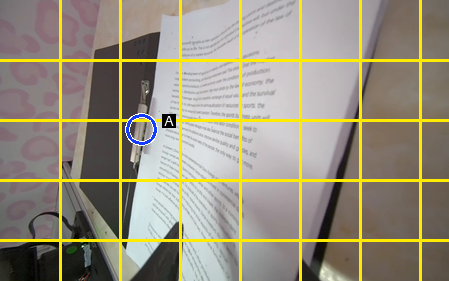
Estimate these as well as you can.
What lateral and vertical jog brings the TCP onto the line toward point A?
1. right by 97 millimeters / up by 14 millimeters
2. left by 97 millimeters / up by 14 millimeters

2

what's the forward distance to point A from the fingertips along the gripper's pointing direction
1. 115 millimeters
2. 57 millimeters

1

